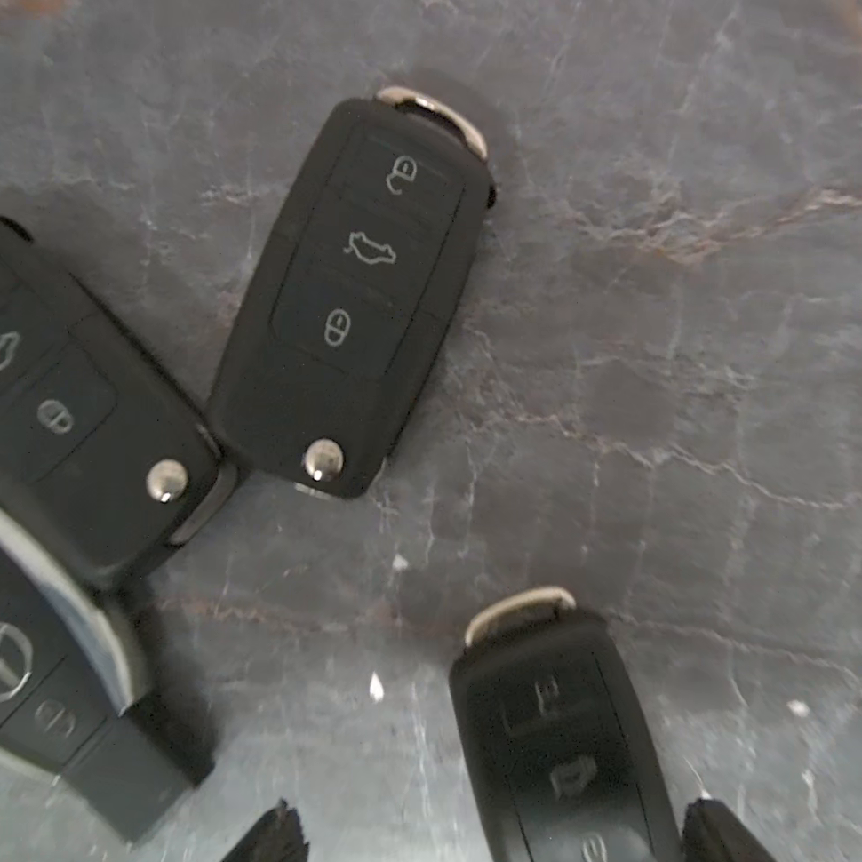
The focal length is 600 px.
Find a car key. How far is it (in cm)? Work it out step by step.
Position in the image: (573, 810)
Edge pixels: (482, 823), (660, 771)
Size in pixels = √((660 - 482)² + (823 - 771)²) = 185 px
True size ≈ 3.3 cm
Depth = focal length × true size / size in pixels = 600 × 3.3 / 185 = 10.7 cm
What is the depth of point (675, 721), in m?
0.123
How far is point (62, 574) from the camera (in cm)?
10.9
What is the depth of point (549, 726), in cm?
10.6
